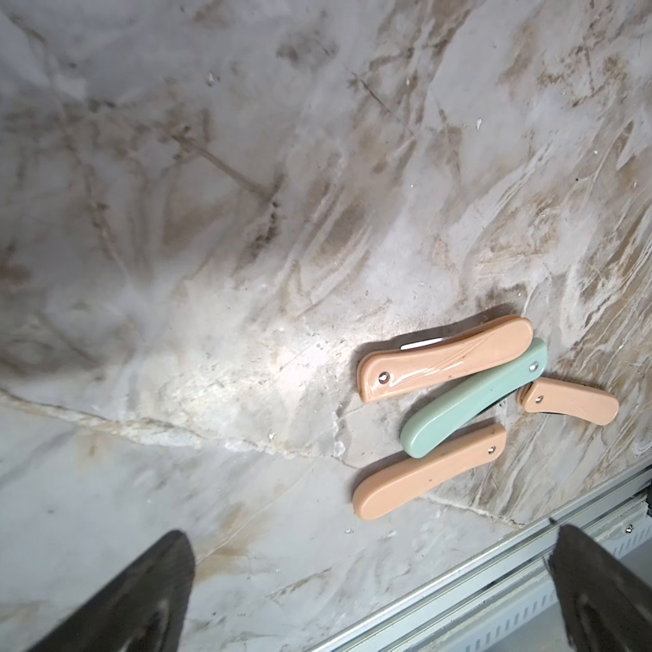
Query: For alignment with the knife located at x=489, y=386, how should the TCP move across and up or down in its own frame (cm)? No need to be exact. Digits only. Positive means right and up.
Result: [6, -2]
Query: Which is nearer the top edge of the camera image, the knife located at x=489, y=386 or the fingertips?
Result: the knife located at x=489, y=386
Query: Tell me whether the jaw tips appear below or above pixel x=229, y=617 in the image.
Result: above
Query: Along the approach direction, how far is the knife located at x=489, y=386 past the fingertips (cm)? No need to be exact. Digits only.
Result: 10
